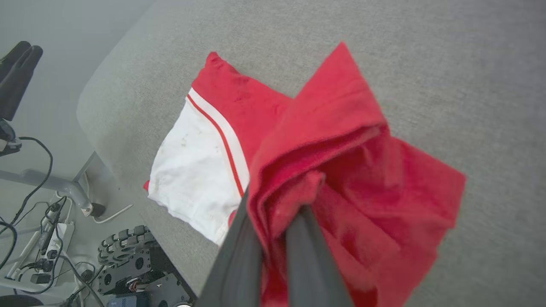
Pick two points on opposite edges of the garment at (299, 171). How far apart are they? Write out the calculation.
Physical size ≈ 27.1 cm
Endpoints: (198, 74), (417, 283)
Size in pixels = √((417 - 198)² + (283 - 74)²) = 303 px
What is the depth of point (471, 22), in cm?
18.3
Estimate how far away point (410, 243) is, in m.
0.130
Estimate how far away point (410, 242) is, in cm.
13.0
